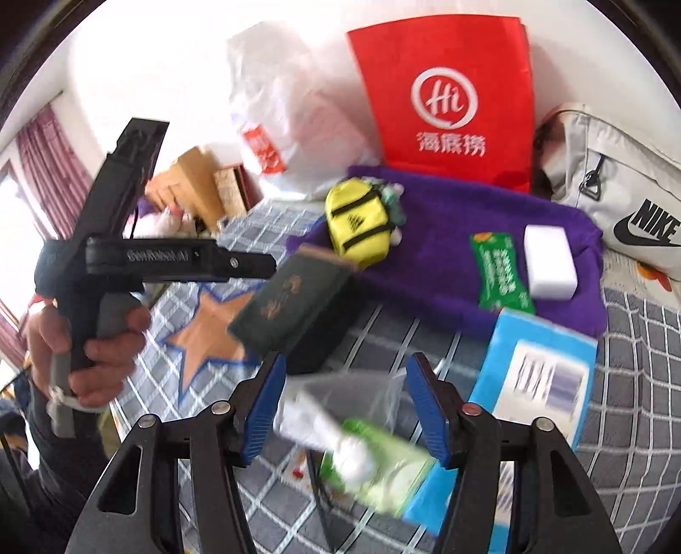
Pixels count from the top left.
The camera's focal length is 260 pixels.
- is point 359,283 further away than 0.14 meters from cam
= Yes.
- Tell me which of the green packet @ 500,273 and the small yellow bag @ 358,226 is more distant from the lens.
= small yellow bag
